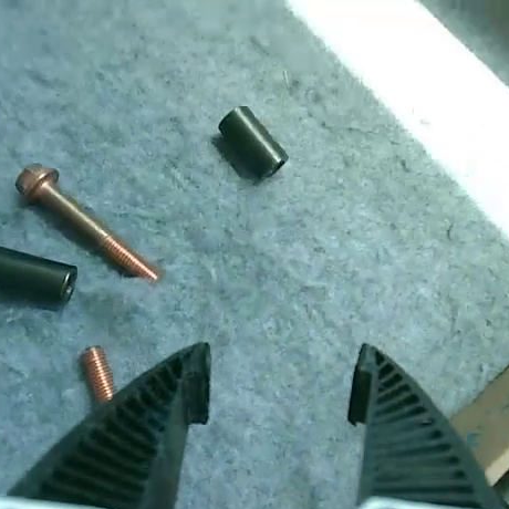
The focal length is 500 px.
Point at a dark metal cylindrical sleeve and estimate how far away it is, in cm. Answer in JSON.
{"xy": [23, 276], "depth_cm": 20.8}
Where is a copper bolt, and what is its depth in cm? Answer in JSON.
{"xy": [35, 183], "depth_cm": 21.7}
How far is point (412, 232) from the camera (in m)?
0.26
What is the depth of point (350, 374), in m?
0.24
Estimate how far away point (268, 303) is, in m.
0.24
